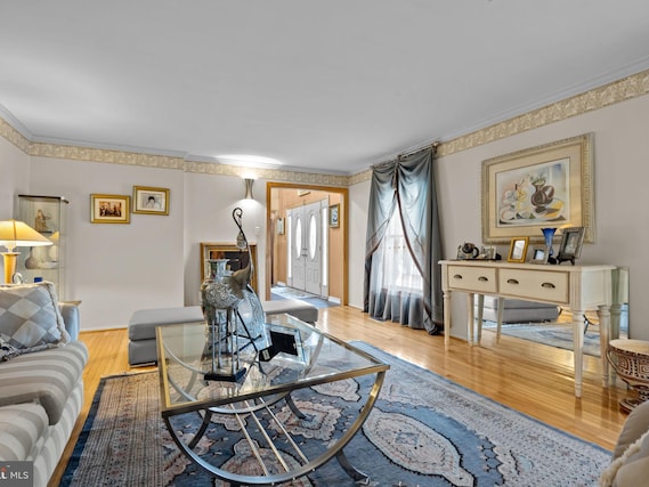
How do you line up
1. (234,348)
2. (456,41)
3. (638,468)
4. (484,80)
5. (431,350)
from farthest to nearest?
(431,350) > (484,80) > (456,41) > (234,348) > (638,468)

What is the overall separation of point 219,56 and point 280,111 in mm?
1012

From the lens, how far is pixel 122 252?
447 centimetres

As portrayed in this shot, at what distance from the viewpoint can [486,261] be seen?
10.5 ft

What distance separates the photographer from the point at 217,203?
5.13 metres

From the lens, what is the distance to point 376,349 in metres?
3.55

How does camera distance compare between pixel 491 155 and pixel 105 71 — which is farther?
pixel 491 155

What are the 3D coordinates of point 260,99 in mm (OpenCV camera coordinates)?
(-566, -1268, 3101)

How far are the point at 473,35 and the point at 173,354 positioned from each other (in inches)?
99.6

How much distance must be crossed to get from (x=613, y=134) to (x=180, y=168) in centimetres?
467

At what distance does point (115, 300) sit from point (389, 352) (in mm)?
3435

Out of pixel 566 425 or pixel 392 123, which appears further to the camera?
pixel 392 123

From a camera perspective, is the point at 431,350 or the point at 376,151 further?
the point at 376,151

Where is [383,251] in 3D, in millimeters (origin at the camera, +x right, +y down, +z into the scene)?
(862, 117, 5158)

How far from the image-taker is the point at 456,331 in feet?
13.1

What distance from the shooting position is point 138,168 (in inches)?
180

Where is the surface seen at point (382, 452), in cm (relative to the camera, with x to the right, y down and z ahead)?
(29, 104, 175)

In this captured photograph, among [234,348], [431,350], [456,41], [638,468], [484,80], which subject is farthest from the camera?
[431,350]

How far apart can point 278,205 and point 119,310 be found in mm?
5857

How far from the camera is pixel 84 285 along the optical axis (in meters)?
4.26

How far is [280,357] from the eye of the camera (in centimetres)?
174

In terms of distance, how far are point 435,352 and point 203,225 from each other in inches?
138

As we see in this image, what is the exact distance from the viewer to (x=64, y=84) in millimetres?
2781
